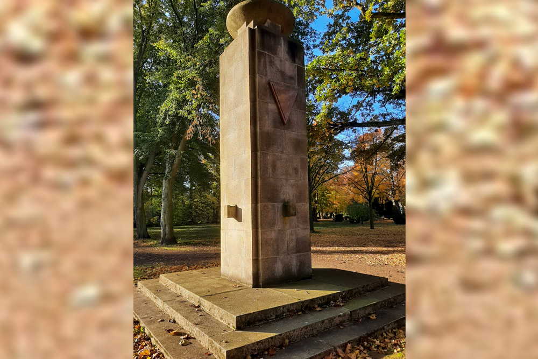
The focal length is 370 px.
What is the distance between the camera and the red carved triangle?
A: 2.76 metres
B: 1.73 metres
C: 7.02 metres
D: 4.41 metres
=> D: 4.41 metres
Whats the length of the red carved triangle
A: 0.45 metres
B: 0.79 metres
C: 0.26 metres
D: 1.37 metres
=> A: 0.45 metres
